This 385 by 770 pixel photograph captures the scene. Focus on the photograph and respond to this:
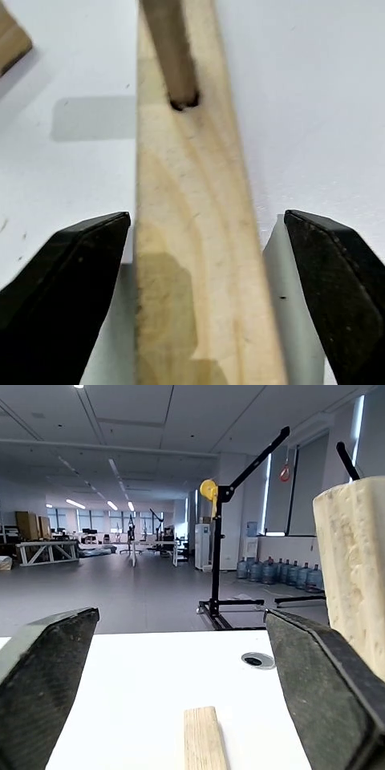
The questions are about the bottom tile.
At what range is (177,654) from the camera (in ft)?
1.388

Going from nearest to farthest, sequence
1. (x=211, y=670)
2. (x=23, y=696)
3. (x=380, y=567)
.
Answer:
(x=23, y=696) → (x=380, y=567) → (x=211, y=670)

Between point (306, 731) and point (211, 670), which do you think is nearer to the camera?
point (306, 731)

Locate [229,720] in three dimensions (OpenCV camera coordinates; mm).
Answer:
(43, 168, 276)

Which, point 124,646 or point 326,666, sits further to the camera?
point 124,646

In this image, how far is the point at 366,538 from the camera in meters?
0.111

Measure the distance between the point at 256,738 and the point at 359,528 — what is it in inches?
9.42

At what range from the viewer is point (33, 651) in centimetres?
5.8

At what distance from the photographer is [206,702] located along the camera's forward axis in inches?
12.02

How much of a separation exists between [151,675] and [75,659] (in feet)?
1.024

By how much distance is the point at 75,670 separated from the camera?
76 millimetres

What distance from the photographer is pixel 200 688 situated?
1.096 ft

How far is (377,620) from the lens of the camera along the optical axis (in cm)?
11.2

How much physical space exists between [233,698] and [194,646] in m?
0.152

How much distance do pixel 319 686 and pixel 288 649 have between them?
17mm

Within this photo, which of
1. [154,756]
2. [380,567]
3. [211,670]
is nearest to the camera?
[380,567]

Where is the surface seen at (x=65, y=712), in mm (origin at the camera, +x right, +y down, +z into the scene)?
(-37, 40, 69)

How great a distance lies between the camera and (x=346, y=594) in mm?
129

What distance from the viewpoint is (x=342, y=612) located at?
133 mm

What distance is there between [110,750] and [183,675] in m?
0.151

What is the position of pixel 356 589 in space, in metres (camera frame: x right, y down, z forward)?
(0.080, 0.006, 0.121)

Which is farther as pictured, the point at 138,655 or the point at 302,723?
the point at 138,655

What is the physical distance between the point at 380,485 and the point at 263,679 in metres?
0.319
